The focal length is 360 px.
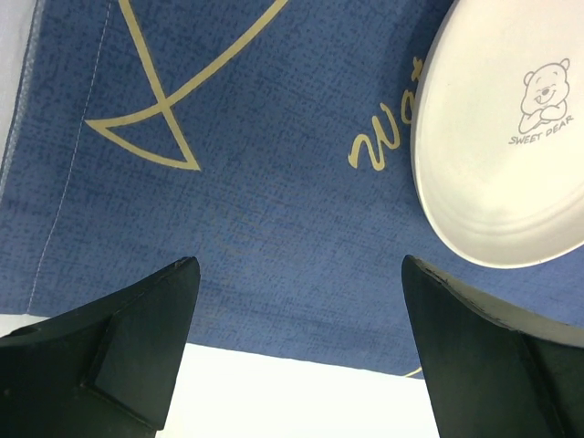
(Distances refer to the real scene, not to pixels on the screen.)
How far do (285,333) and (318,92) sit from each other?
0.493 feet

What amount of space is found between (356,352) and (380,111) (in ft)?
0.56

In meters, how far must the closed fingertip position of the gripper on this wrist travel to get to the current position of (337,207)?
0.06

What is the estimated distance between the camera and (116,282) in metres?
0.18

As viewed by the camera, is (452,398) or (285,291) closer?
(452,398)

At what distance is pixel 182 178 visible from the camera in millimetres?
168

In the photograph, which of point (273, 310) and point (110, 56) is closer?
point (110, 56)

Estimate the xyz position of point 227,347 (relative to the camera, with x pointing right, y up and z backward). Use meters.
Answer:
(-0.044, -0.081, -0.224)

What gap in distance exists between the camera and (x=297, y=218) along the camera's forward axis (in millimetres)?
196

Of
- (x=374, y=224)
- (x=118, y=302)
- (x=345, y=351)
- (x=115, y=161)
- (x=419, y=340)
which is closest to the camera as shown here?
(x=118, y=302)

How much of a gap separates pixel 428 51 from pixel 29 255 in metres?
0.20

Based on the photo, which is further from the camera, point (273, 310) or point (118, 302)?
point (273, 310)

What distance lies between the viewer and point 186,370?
228 millimetres

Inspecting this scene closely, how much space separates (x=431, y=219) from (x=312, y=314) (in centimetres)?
9.7

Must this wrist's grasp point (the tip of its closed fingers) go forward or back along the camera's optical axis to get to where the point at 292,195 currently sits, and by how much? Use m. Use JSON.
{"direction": "forward", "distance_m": 0.040}

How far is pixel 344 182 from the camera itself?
0.637 ft

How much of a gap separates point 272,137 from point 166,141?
49 mm

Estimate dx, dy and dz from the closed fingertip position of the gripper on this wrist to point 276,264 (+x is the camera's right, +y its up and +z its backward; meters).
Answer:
(-0.012, -0.007, -0.058)

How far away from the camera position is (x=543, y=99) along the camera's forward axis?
0.661ft

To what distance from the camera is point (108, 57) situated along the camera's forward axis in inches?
5.41

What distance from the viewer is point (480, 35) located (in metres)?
0.17

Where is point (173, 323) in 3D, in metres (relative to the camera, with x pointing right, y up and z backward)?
(-0.042, -0.035, -0.121)

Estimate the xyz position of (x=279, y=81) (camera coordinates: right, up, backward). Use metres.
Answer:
(-0.008, 0.062, -0.161)

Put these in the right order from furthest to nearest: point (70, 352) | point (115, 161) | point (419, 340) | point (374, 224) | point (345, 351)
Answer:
point (345, 351), point (374, 224), point (115, 161), point (419, 340), point (70, 352)

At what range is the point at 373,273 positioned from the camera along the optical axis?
23.0 cm

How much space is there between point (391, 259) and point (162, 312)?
15.6cm

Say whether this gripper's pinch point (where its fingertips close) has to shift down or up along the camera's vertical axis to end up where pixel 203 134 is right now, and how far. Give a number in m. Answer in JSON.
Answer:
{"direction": "up", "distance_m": 0.058}
